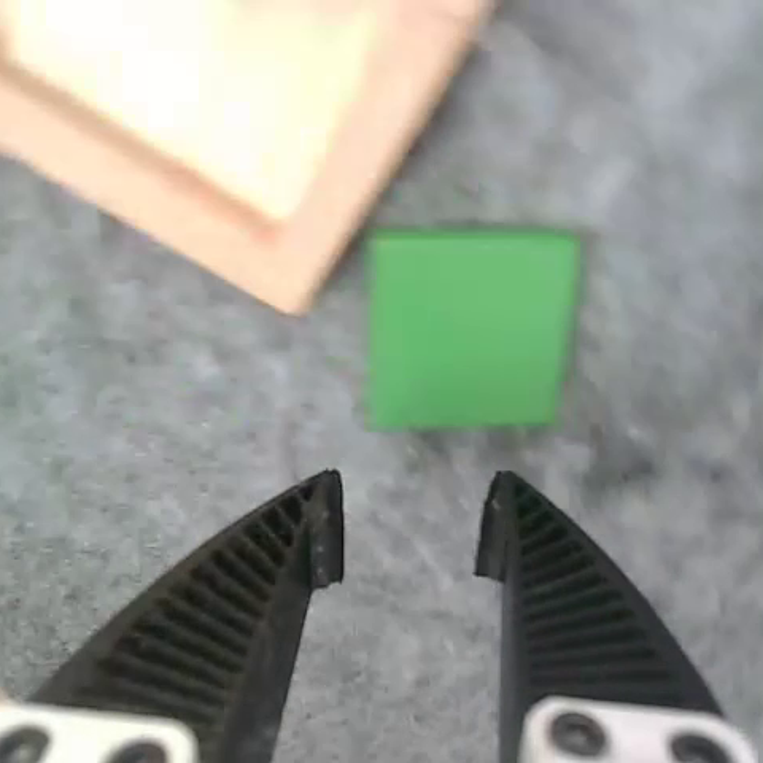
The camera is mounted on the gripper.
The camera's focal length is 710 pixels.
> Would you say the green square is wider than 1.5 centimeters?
yes
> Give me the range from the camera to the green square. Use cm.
12.6 centimeters
